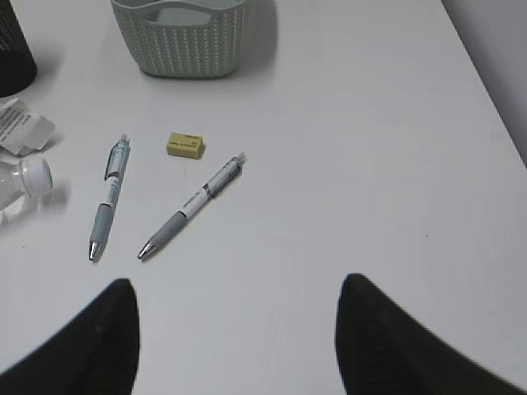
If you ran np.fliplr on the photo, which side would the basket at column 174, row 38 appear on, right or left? right
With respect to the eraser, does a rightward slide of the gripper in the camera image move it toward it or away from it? away from it
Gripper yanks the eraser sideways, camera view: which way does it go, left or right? right
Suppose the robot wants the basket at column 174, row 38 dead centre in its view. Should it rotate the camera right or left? left
